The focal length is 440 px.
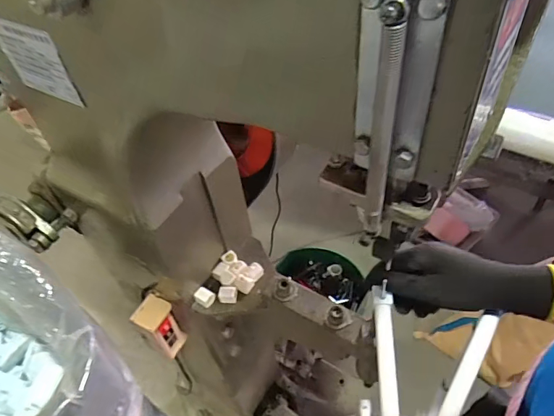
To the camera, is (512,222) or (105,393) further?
(512,222)

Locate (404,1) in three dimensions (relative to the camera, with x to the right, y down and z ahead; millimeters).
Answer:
(53, -85, 179)

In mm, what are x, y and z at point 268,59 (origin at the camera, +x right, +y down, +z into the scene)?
(-6, -105, 308)

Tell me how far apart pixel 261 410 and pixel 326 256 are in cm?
68.6

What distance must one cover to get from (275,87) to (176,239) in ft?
1.221

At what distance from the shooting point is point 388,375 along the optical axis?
1.449 ft

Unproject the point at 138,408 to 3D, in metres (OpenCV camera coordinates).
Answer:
(-0.160, 0.232, 0.508)

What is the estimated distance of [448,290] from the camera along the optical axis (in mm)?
424

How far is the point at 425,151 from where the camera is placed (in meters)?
0.241

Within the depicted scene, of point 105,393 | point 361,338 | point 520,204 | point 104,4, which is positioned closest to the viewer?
point 104,4

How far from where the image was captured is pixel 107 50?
1.120 ft

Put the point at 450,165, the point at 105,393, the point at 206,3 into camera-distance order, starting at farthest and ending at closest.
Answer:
the point at 105,393 → the point at 206,3 → the point at 450,165

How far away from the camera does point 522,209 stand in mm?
1878

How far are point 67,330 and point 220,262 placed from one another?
271 millimetres

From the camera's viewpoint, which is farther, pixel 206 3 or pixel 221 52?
pixel 221 52

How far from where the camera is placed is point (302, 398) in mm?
1303

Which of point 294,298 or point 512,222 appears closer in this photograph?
point 294,298

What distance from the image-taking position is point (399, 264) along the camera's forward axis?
0.453 metres

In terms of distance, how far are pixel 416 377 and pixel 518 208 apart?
1083 millimetres

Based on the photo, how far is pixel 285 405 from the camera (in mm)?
1211

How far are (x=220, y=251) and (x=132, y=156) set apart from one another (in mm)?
272

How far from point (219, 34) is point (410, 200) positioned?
16.8 centimetres

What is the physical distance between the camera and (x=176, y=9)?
0.930ft
